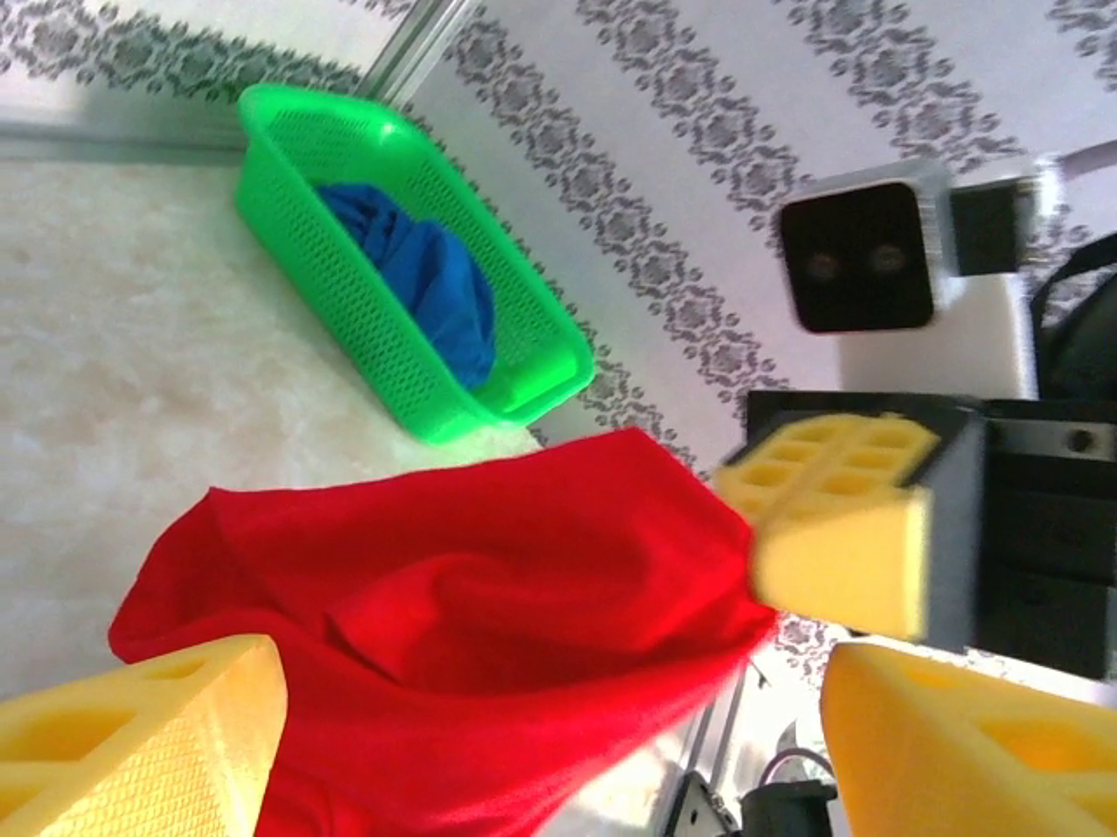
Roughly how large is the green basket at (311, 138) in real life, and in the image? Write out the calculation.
Physical size ≈ 37.1 cm
Edge pixels: (268, 85), (525, 422)
Size in pixels = √((525 − 268)² + (422 − 85)²) = 424 px
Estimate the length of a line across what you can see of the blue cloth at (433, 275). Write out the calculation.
Physical size ≈ 21.4 cm
Edge pixels: (365, 185), (495, 358)
Size in pixels = √((495 − 365)² + (358 − 185)²) = 216 px
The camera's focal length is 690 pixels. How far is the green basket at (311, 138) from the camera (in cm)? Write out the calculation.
Distance = focal length × physical size / size in pixels = 690 × 37.1 / 424 = 60.4 cm
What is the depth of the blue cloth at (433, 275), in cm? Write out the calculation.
Distance = focal length × physical size / size in pixels = 690 × 21.4 / 216 = 68.4 cm
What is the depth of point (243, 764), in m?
0.084
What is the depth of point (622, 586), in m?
0.143
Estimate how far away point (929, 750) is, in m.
0.070
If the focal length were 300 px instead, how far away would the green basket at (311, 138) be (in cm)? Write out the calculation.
Distance = focal length × physical size / size in pixels = 300 × 37.1 / 424 = 26.2 cm
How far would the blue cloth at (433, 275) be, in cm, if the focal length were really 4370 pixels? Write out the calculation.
Distance = focal length × physical size / size in pixels = 4370 × 21.4 / 216 = 433.0 cm
